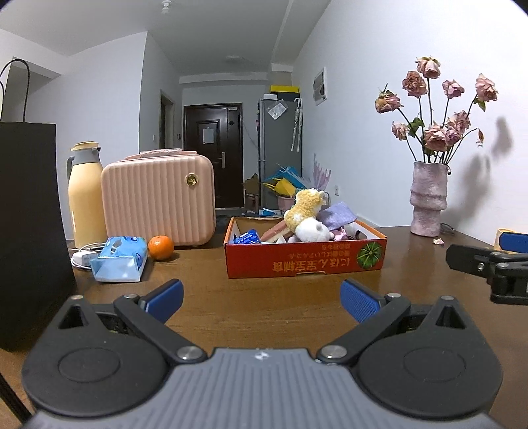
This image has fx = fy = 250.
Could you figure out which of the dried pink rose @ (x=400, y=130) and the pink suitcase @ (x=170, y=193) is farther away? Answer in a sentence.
The dried pink rose is further away.
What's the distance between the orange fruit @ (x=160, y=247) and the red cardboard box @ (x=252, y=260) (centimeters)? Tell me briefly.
approx 22.8 centimetres
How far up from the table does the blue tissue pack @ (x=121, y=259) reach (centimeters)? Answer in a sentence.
Its top is 6.4 centimetres up.
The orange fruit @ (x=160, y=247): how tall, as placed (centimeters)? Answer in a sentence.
It's 5.2 centimetres tall.
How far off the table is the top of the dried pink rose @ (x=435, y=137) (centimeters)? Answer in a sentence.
It reaches 32.8 centimetres.
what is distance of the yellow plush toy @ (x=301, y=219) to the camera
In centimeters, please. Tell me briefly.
Close to 51.6 centimetres.
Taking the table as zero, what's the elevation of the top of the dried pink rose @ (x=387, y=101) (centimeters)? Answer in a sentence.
Its top is 39.6 centimetres up.
